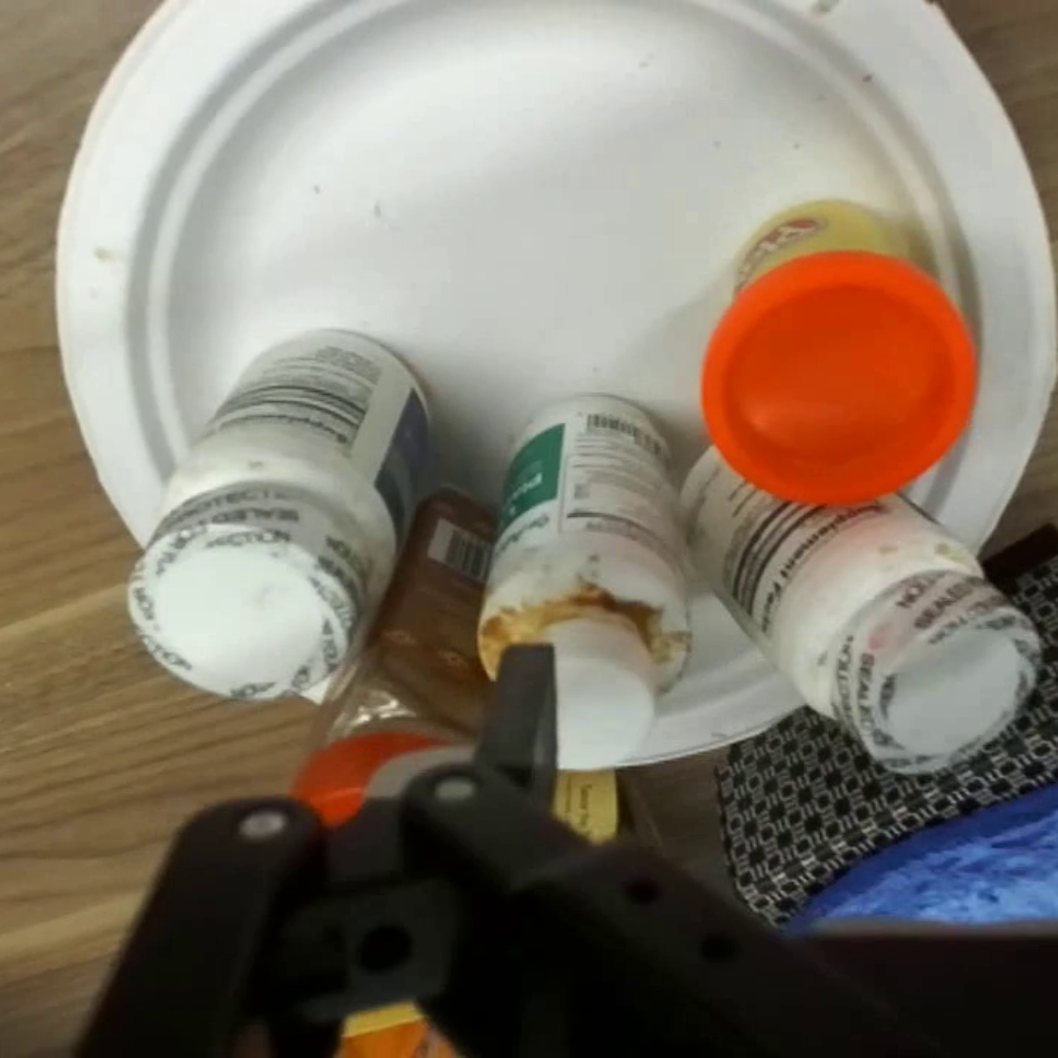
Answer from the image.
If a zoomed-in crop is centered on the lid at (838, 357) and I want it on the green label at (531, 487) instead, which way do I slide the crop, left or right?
Left.
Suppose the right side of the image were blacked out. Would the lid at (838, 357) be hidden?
Yes.
